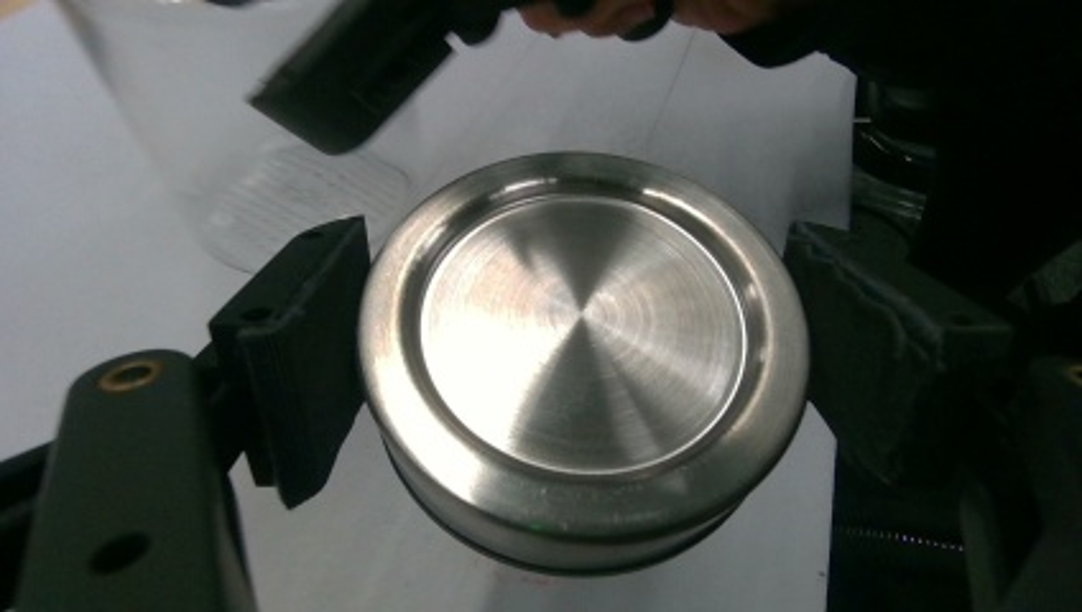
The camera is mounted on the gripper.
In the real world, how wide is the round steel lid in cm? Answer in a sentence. The true width of the round steel lid is 7 cm.
